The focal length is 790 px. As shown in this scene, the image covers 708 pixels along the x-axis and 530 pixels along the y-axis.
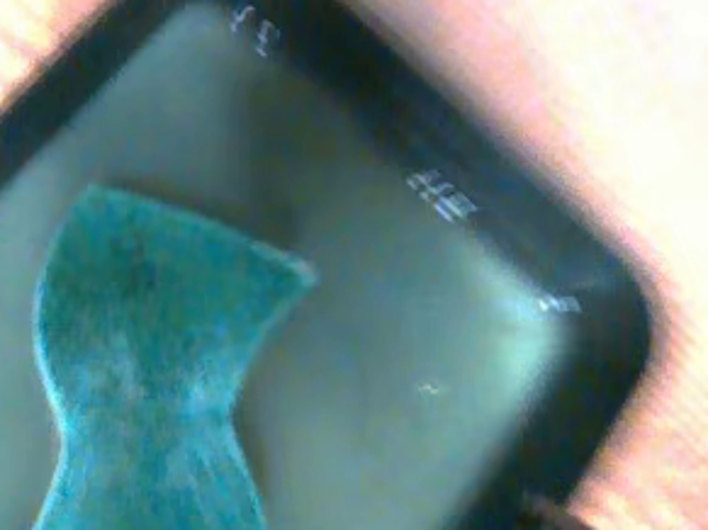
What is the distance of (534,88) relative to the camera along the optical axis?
0.293 m

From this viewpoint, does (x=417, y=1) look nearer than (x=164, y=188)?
No

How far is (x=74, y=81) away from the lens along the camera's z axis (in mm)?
203

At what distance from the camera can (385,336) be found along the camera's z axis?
0.825 ft

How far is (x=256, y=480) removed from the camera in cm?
22.8

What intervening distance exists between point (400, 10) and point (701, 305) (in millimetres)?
150

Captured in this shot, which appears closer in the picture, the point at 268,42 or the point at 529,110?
the point at 268,42

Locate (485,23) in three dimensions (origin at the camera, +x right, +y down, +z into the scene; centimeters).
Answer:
(4.5, -8.5, 28.8)

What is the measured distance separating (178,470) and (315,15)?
0.135 m

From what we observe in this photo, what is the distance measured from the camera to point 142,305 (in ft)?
0.628

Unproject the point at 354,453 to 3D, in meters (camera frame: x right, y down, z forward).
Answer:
(-0.001, 0.056, 0.241)

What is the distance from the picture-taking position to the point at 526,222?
0.843 feet

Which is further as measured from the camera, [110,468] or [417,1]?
[417,1]

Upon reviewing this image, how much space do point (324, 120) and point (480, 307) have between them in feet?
0.257

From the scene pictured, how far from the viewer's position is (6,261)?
0.679ft

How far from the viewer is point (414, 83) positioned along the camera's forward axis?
0.769ft

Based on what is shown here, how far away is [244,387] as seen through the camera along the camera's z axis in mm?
231

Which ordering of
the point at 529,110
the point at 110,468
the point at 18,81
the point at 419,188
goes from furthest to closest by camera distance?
the point at 529,110
the point at 419,188
the point at 18,81
the point at 110,468

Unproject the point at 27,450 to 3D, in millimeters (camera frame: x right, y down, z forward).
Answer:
(-88, 51, 203)

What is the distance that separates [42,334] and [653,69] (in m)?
0.243

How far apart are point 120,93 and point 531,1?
6.13 inches

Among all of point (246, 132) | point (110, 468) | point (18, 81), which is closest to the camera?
point (110, 468)

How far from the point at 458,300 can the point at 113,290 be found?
11.8 centimetres
